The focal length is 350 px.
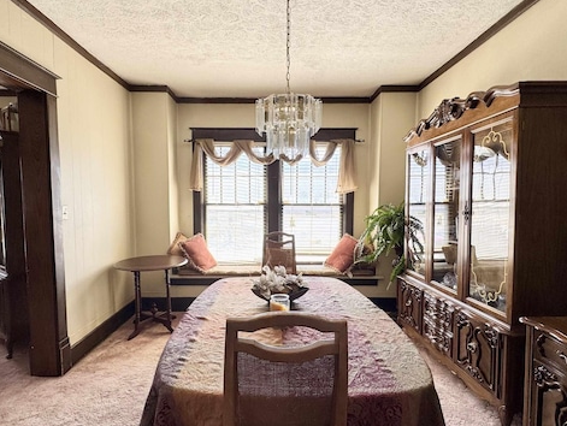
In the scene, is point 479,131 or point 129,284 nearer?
point 479,131

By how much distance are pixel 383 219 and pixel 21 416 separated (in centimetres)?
356

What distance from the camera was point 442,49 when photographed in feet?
10.7

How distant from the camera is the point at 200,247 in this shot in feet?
14.4

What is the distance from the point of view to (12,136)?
300 cm

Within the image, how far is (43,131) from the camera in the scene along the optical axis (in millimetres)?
2608

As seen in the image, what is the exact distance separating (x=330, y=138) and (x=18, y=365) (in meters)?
4.14

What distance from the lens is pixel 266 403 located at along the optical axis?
3.30ft

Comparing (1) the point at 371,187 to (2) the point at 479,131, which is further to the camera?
(1) the point at 371,187

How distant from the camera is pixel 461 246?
258 centimetres

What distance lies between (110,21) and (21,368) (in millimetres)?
2934

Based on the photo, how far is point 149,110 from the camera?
4175mm

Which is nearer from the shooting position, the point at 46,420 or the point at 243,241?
the point at 46,420

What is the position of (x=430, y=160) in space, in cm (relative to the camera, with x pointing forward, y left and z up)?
(308, -125, 45)

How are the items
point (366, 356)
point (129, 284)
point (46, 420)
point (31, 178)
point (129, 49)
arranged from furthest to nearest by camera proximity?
point (129, 284)
point (129, 49)
point (31, 178)
point (46, 420)
point (366, 356)

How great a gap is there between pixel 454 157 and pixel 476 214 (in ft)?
1.75

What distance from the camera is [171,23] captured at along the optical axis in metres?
2.67

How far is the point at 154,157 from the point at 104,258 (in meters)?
1.37

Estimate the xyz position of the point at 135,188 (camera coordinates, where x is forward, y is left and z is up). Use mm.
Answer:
(4232, 1838, 301)

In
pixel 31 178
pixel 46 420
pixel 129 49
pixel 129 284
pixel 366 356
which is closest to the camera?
pixel 366 356

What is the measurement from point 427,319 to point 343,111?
112 inches

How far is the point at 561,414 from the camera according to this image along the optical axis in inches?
64.6

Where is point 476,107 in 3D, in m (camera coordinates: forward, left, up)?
(2.42, -1.28, 0.70)
